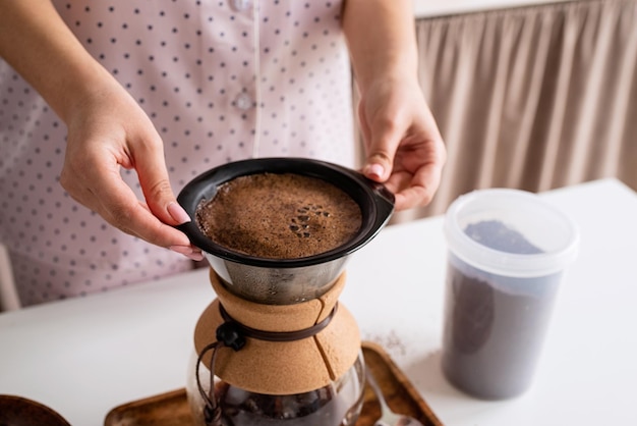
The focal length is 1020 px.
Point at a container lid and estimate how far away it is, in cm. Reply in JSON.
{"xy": [510, 232], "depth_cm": 82.3}
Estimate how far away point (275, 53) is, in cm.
96.6
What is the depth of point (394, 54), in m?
0.901
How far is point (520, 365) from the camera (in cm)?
81.2
